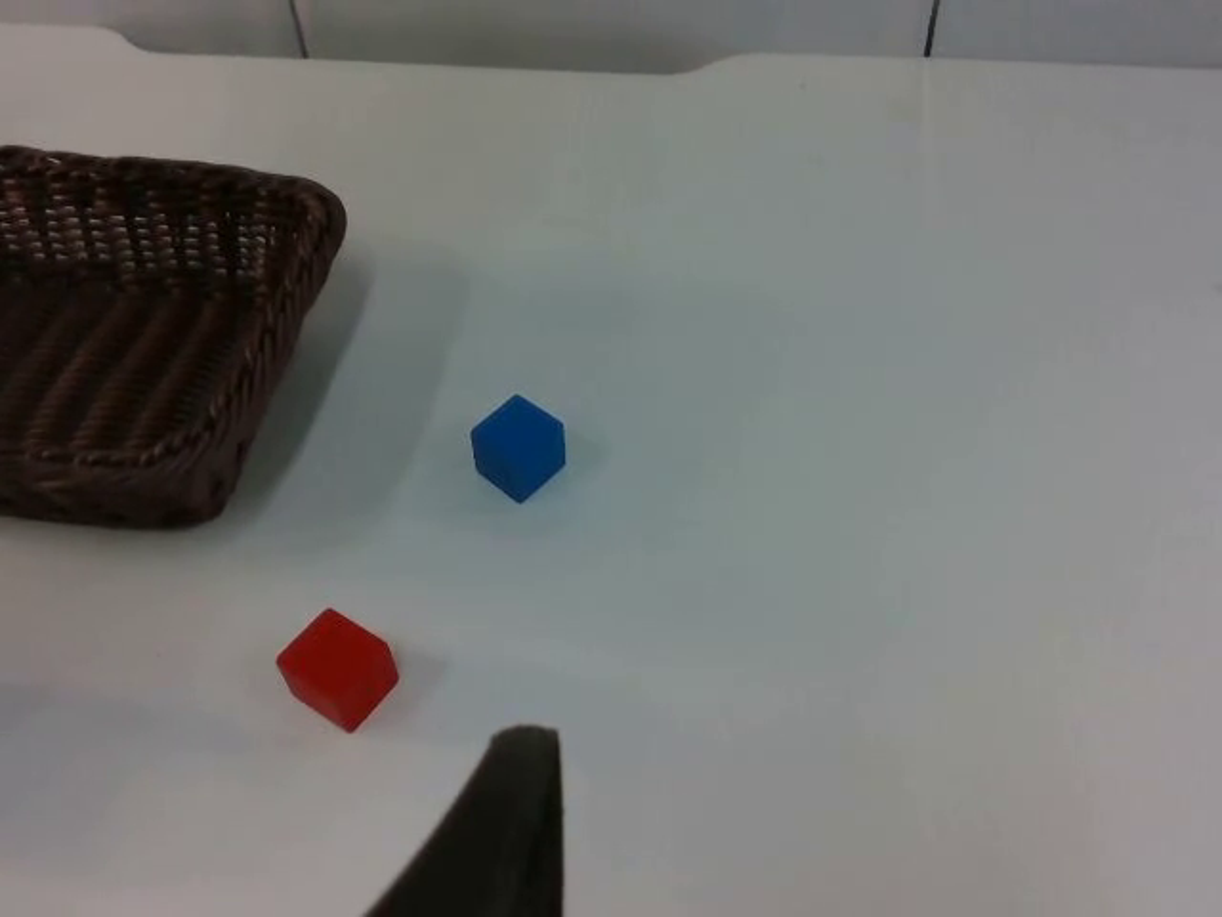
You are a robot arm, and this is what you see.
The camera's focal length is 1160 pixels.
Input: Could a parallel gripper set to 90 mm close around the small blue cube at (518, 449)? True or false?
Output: True
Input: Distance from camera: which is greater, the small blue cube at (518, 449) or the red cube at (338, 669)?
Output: The small blue cube
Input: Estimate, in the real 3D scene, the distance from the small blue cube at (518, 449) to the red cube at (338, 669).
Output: About 12.2 cm
